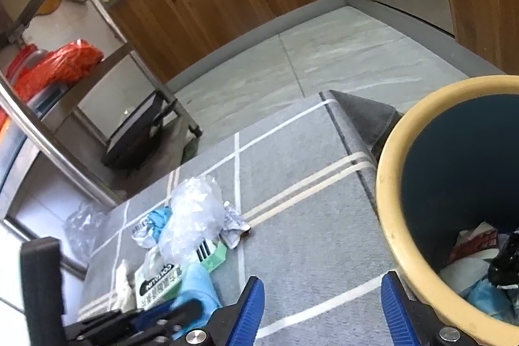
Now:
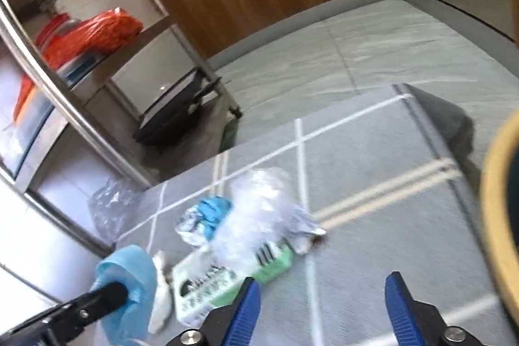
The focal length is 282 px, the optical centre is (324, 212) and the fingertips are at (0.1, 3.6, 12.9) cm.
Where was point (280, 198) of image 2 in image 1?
[208, 200]
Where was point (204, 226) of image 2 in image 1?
[154, 231]
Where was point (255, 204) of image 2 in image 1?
[189, 207]
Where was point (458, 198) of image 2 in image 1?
[364, 186]
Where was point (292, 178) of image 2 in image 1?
[229, 185]
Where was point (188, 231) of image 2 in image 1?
[141, 237]
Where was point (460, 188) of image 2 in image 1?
[366, 178]
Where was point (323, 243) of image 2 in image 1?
[250, 238]
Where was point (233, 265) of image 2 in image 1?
[177, 261]
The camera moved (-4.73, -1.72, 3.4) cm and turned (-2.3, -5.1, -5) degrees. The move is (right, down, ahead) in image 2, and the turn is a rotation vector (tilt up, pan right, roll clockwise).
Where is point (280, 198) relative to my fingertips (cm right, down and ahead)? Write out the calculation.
Match in image 1: (208, 200)
Lens distortion: too large to triangulate
Estimated depth: about 21.6 cm
Right of the camera = (x - centre x) * depth / focal length = (280 - 324) * 21.6 / 282 = -3.4 cm
Down from the camera = (y - centre y) * depth / focal length = (198 - 212) * 21.6 / 282 = -1.1 cm
Offset = (right, down, depth) - fingertips = (-3.4, -1.1, 21.6) - (0.1, 3.6, 12.9) = (-3.5, -4.7, 8.7) cm
Between the fingers? no
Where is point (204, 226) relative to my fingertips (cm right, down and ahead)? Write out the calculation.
Match in image 1: (154, 231)
Lens distortion: noticeable, but triangulation still works here
Corrected for the turn = (154, 231) rotated by (2.3, 5.1, 5) degrees = (186, 206)
Disparity in y = 206 - 226 = -20 px
Pixels from centre = 206 - 212 = -6 px
Depth = (focal length * move down - pixels from centre * move ahead) / disparity = (282 * (-1.72) - (-6) * 3.4) / (-20) = (-485.04 - (-20.4)) / (-20) = -464.64 / (-20) = 23.2 cm
Right of the camera: about -10.5 cm
Down from the camera: about 1.3 cm
Offset = (right, down, depth) - fingertips = (-10.5, 1.3, 23.2) - (0.1, 3.6, 12.9) = (-10.6, -2.3, 10.3) cm
Between the fingers? no
